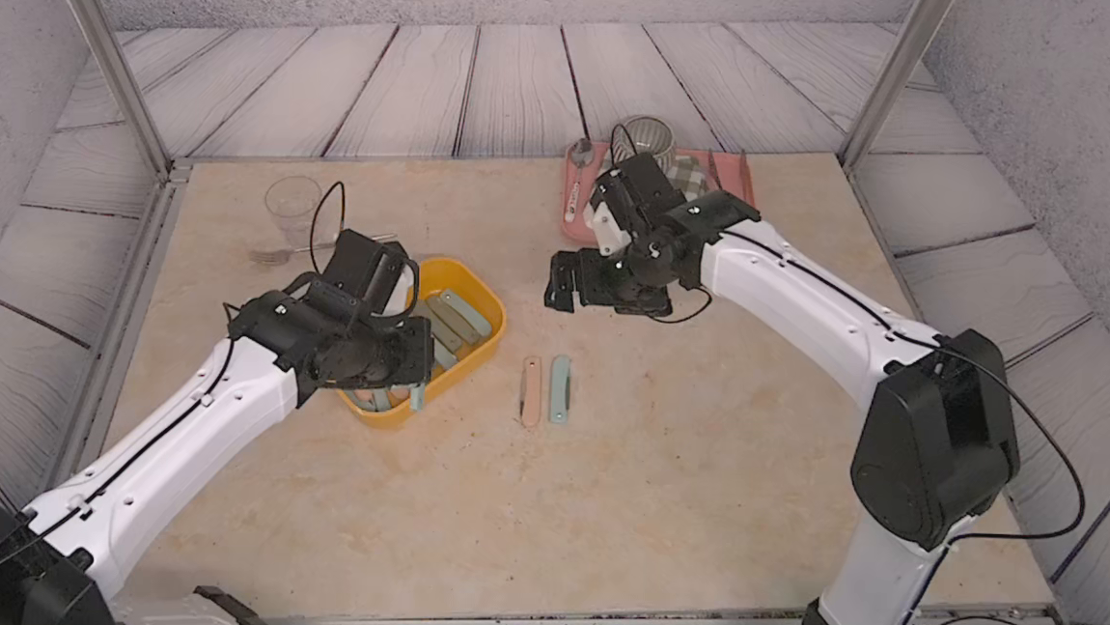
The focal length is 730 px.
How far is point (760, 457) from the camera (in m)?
0.905
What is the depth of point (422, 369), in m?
0.696
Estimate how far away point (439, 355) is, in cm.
98.6
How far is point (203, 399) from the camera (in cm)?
49.4
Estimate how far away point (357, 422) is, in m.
0.932
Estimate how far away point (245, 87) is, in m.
1.166
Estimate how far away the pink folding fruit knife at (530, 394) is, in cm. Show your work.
Endpoints: (530, 356), (530, 431)
True span ≈ 9.7 cm
Span in pixels = 431 - 356 = 75 px
Distance = focal length * true span / span in pixels = 730 * 9.7 / 75 = 94.4 cm
